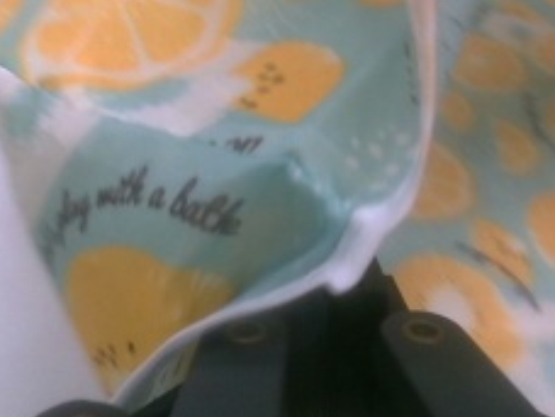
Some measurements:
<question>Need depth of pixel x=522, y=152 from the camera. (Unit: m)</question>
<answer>Roughly 0.226 m.</answer>
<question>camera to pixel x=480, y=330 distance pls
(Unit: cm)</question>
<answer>Roughly 17.0 cm.</answer>
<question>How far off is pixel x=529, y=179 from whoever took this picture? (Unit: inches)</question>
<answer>Around 8.5 in.</answer>
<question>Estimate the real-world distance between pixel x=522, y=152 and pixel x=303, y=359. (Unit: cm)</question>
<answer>They're about 18.2 cm apart.</answer>
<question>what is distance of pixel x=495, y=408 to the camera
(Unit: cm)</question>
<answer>Maybe 5.9 cm.</answer>
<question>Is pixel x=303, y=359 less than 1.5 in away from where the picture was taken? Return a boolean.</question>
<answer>False</answer>
